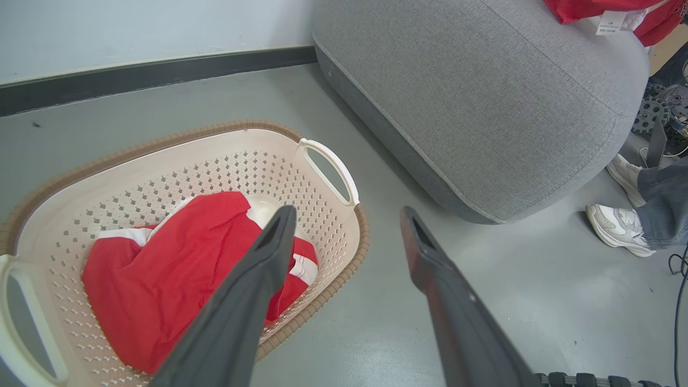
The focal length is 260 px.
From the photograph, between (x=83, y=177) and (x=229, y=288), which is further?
(x=83, y=177)

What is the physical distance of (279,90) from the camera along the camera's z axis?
57.5 centimetres

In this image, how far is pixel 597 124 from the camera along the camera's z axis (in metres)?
0.296

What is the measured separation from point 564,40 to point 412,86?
0.199m

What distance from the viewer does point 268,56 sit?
1.885 feet

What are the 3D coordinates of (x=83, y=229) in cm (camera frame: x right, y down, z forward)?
(-26.8, 2.5, 25.3)

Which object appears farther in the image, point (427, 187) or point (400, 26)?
point (427, 187)

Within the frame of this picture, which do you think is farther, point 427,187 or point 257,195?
point 427,187

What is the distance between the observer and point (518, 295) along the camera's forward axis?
529 mm

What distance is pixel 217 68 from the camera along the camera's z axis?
0.521m

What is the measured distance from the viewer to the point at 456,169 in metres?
0.419

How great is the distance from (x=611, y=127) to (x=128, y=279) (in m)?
0.576

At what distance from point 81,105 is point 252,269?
0.552 metres

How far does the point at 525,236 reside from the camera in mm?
625

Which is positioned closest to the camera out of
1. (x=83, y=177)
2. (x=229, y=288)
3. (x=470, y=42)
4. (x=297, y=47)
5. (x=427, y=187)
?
(x=229, y=288)

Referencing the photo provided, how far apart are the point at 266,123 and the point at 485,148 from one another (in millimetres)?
308

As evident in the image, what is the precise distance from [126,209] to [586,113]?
546 millimetres

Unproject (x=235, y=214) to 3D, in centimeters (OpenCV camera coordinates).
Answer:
(-15.6, 1.4, 37.1)

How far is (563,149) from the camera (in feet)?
1.042

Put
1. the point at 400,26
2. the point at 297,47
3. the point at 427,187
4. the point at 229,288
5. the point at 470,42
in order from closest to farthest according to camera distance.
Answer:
the point at 229,288, the point at 470,42, the point at 400,26, the point at 427,187, the point at 297,47

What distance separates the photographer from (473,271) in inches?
20.49

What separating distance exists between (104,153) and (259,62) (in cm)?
35.4

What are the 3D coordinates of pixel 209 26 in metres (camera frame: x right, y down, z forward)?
(-0.243, -0.323, 0.454)
